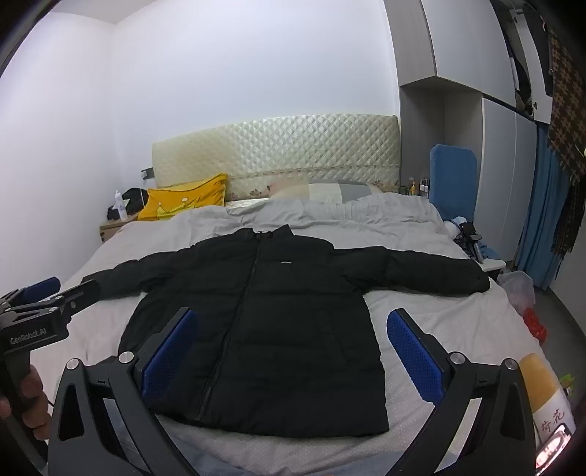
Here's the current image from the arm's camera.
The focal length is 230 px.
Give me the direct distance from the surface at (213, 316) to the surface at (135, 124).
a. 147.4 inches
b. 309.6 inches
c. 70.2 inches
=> c. 70.2 inches
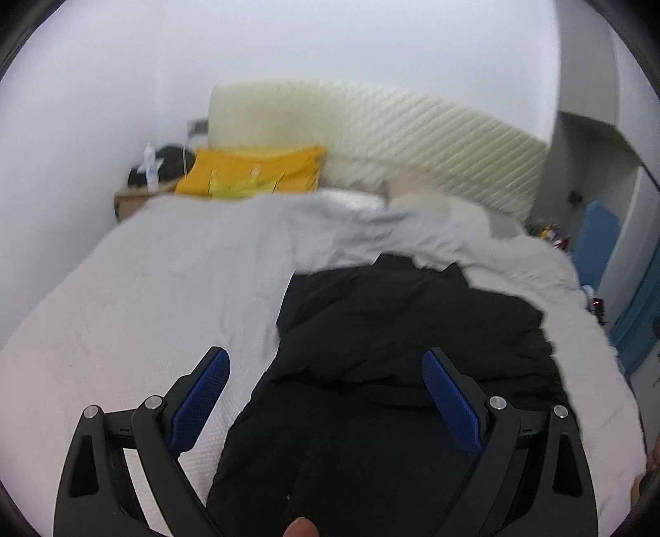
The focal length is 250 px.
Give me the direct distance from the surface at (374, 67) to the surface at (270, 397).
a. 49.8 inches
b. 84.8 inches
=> a. 49.8 inches
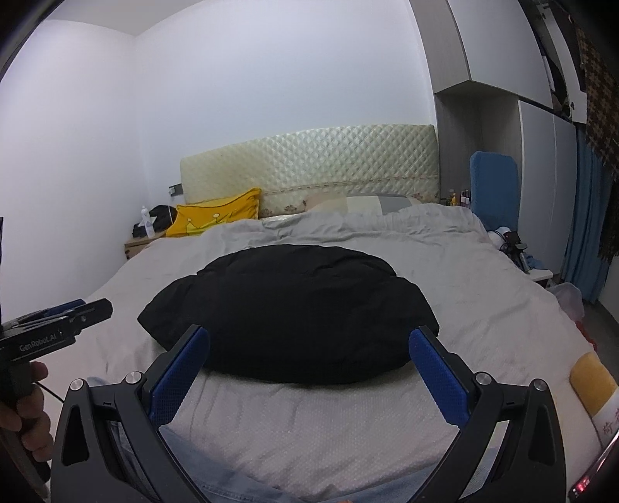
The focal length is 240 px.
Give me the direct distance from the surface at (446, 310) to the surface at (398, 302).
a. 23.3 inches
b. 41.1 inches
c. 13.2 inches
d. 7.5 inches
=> d. 7.5 inches
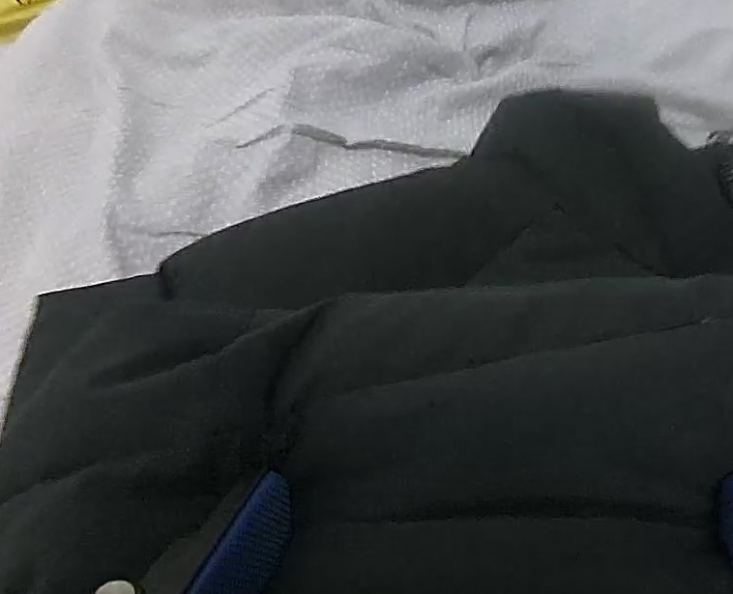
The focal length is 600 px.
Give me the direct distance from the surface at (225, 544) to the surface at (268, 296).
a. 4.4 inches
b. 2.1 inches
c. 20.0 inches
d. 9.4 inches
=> a. 4.4 inches
